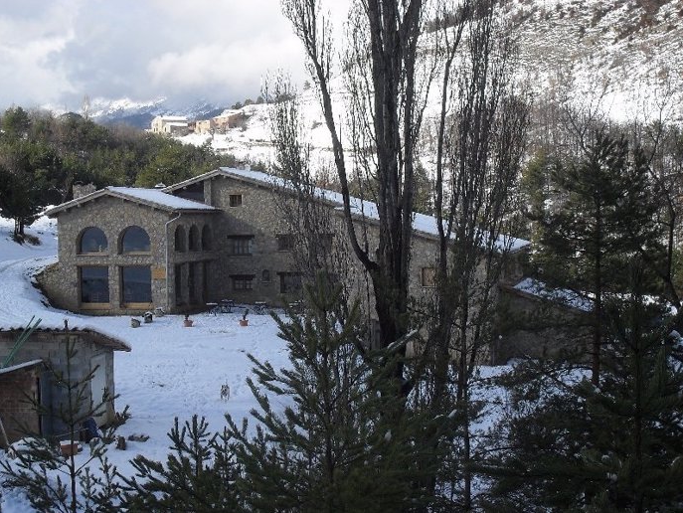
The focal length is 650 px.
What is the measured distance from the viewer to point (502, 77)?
1308 cm

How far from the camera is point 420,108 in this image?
32.7ft

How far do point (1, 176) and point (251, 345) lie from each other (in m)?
22.1

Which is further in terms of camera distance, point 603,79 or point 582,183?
point 603,79

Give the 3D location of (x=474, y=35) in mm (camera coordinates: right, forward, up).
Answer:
(2571, 12588, 4268)

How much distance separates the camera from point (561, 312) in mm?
14418

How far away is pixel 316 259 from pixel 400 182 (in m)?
3.80

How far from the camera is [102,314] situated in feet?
95.6

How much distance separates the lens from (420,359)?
25.3ft

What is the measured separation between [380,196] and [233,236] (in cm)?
2339

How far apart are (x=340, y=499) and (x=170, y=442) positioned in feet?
34.4

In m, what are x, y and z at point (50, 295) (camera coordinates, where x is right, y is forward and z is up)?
(-13.26, 29.69, -1.79)

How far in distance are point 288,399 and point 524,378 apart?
6245 millimetres

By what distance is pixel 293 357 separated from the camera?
480 cm

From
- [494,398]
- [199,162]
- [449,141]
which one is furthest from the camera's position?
[199,162]

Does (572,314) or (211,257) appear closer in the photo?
(572,314)

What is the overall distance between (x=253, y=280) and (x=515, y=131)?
19943mm

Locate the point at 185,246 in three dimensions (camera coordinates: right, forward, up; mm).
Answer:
(-7149, 29870, 478)

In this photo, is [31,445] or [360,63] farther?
[360,63]

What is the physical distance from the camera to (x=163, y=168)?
45.0m

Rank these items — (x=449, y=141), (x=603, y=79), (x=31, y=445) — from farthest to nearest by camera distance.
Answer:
1. (x=603, y=79)
2. (x=449, y=141)
3. (x=31, y=445)

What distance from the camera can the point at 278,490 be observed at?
4640 millimetres

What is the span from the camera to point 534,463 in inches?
260
